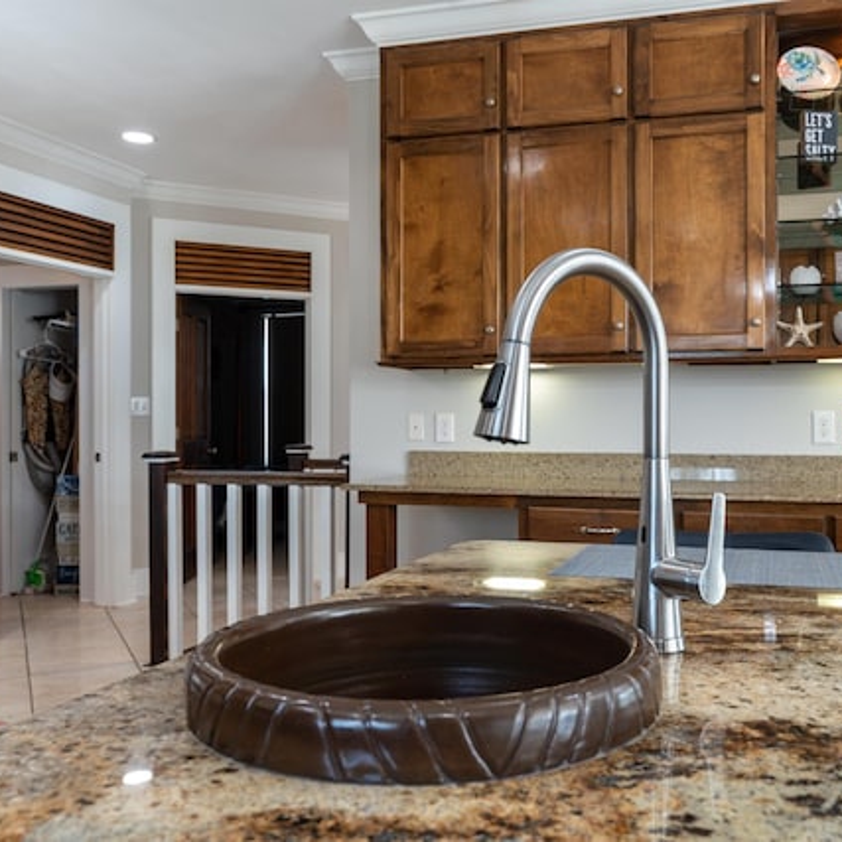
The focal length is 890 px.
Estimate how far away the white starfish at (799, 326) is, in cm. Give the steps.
Endpoints: (776, 324), (822, 324)
Physical size ~ 16.3 cm
Size in the image = 822 - 776 = 46 px
Depth = focal length * physical size / size in the image = 890 * 16.3 / 46 = 315.4 cm
